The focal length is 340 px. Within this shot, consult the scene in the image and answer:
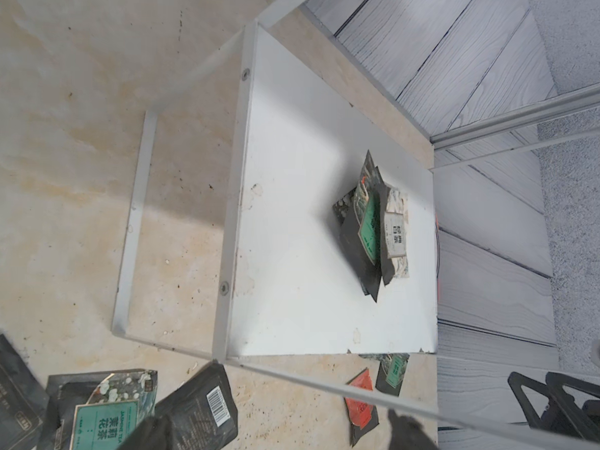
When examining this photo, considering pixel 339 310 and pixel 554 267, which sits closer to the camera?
pixel 339 310

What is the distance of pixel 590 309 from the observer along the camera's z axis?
2.318ft

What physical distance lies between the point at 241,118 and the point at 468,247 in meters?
0.785

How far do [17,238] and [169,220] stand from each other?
0.415ft

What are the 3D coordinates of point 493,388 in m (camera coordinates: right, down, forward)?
(0.407, 0.326, 0.770)

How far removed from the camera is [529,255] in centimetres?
78.4

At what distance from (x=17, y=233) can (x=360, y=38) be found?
59.2 centimetres

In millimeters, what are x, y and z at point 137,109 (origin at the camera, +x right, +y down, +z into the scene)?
(-158, -104, 319)

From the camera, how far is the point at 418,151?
0.837 meters

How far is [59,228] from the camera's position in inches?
10.19

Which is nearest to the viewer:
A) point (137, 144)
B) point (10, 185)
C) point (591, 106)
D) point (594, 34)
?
point (10, 185)

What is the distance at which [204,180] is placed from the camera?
0.371 metres

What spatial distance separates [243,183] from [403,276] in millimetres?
204

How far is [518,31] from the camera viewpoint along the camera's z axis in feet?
2.084

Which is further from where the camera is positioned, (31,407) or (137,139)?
(137,139)

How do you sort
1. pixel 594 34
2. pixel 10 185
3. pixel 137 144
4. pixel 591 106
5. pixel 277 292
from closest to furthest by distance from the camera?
1. pixel 277 292
2. pixel 10 185
3. pixel 137 144
4. pixel 594 34
5. pixel 591 106

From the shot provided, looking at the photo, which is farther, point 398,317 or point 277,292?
point 398,317

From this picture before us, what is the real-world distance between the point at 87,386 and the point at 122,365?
30mm

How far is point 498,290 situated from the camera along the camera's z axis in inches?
31.59

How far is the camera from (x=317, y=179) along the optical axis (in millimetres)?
254

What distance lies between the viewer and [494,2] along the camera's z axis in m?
0.581

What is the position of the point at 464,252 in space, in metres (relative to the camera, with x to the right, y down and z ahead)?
(0.386, 0.063, 0.860)

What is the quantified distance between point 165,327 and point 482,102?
809 mm
